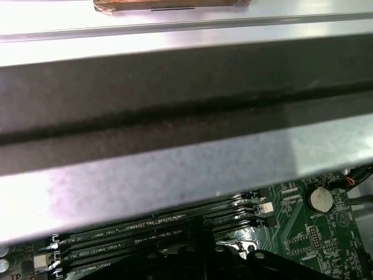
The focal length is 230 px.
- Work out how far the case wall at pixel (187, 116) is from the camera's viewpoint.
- 2.8cm
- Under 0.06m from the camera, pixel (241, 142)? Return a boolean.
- true
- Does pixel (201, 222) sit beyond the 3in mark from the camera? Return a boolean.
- true
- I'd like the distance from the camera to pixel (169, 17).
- 22.7cm
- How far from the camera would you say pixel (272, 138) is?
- 2.9cm
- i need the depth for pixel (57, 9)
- 20.8cm
